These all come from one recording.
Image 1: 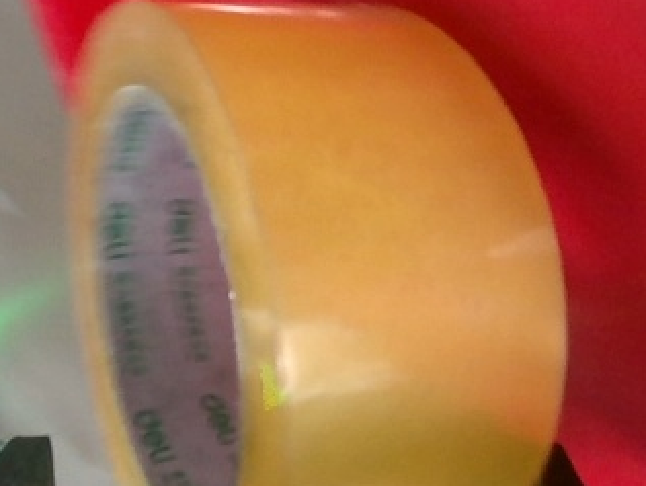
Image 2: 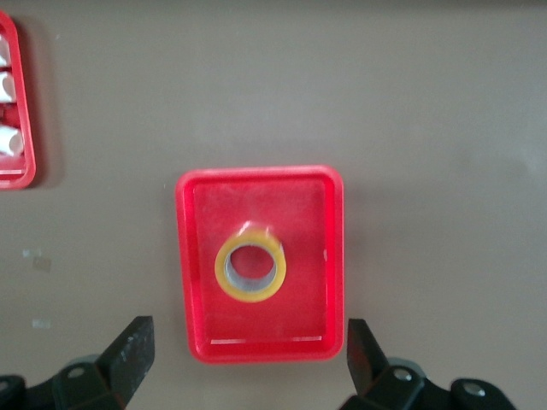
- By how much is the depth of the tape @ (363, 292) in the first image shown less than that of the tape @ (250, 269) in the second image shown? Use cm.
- 46.6 centimeters
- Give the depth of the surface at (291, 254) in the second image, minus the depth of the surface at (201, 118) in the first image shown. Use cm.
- 45.9 centimeters
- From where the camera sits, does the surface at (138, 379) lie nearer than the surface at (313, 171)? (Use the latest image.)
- yes
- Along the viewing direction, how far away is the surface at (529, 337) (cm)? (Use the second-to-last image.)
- 11.8 centimeters
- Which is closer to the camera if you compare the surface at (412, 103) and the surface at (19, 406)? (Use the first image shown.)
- the surface at (412, 103)
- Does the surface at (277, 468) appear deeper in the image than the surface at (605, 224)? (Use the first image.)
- no
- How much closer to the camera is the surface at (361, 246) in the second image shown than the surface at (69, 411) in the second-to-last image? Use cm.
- 13.0 centimeters
